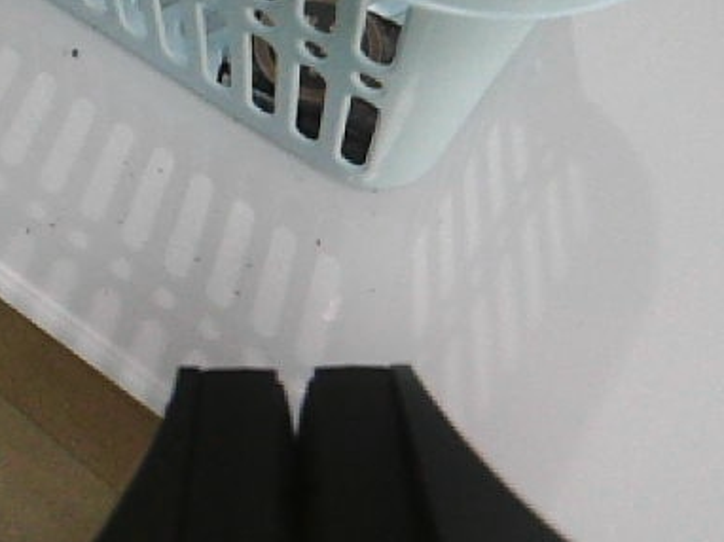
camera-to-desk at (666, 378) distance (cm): 35.7
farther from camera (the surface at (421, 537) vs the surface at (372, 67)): surface at (372, 67)
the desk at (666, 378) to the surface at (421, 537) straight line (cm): 29.1
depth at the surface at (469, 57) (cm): 25.0
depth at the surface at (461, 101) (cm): 28.8
